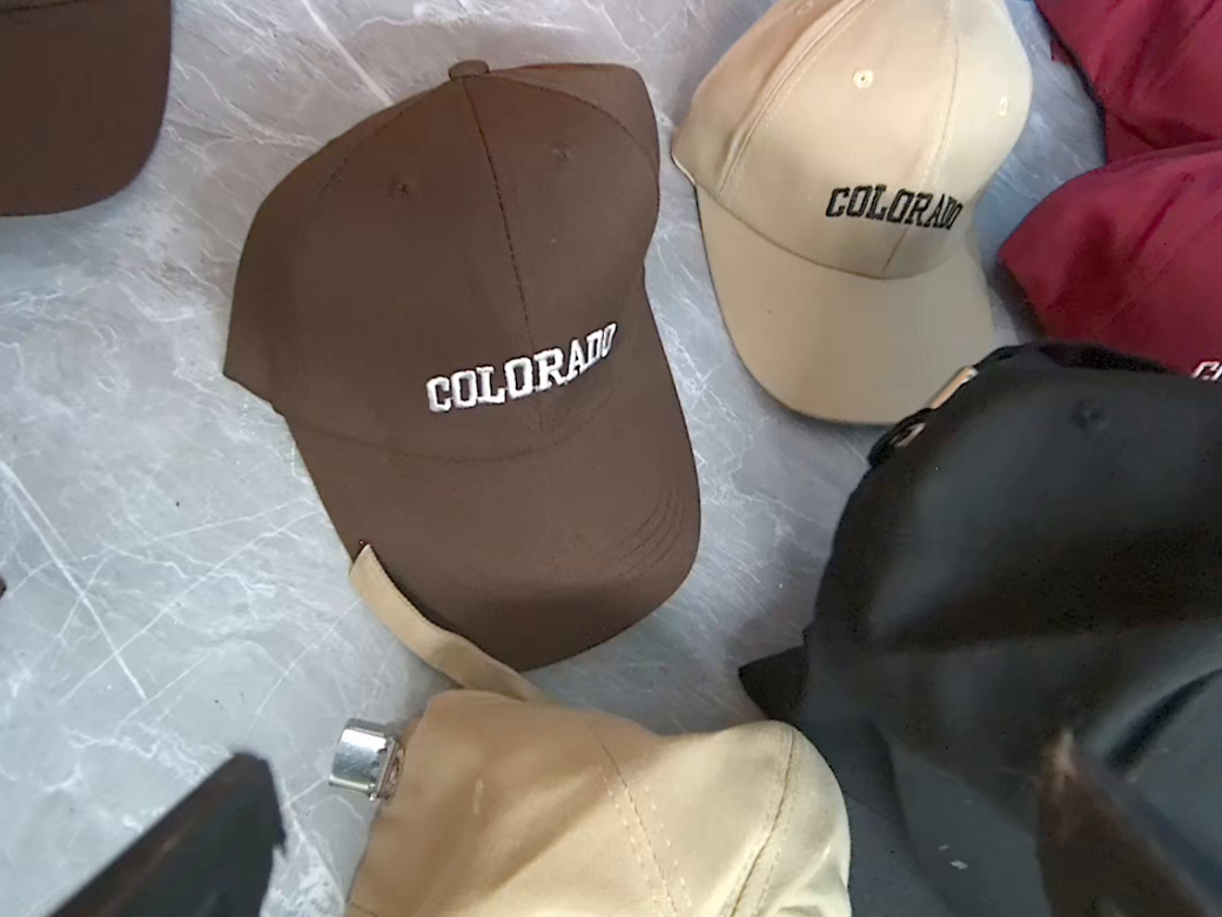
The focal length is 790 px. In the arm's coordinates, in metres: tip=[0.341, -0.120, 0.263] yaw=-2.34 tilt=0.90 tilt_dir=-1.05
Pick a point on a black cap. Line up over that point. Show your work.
Black cap: at (1186, 569)
Spot straight below the gripper: (475, 729)
Gap right in the picture ≈ 0.152 m
Gap up in the picture ≈ 0.036 m
Picture right, in the arm's axes = (cos(yaw), sin(yaw)) = (cos(-2.34), sin(-2.34)) = (-0.696, -0.718)
Picture up, in the arm's axes = (-sin(yaw), cos(yaw)) = (0.718, -0.696)
Move = gap right · picture right + gap up · picture up = 0.152 · (-0.696, -0.718) + 0.036 · (0.718, -0.696) = (-0.080, -0.134) m
Goal = tip + move = (0.341, -0.120) + (-0.080, -0.134) = (0.261, -0.254) m
Length of the move = √((-0.080)² + (-0.134)²) = 0.156 m
Lined up already (within 0.02 m)? 0.156 ≥ 0.02, so no
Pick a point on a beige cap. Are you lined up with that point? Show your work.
Beige cap: at (857, 118)
Spot straight below the gripper: (475, 729)
Gap right in the picture ≈ 0.154 m
Gap up in the picture ≈ 0.246 m
Picture right, in the arm's axes = (cos(yaw), sin(yaw)) = (cos(-2.34), sin(-2.34)) = (-0.696, -0.718)
Picture up, in the arm's axes = (-sin(yaw), cos(yaw)) = (0.718, -0.696)
Move = gap right · picture right + gap up · picture up = 0.154 · (-0.696, -0.718) + 0.246 · (0.718, -0.696) = (0.069, -0.282) m
Goal = tip + move = (0.341, -0.120) + (0.069, -0.282) = (0.410, -0.402) m
Length of the move = √(0.069² + (-0.282)²) = 0.290 m
Lined up (within 0.02 m)? 0.290 ≥ 0.02, so no
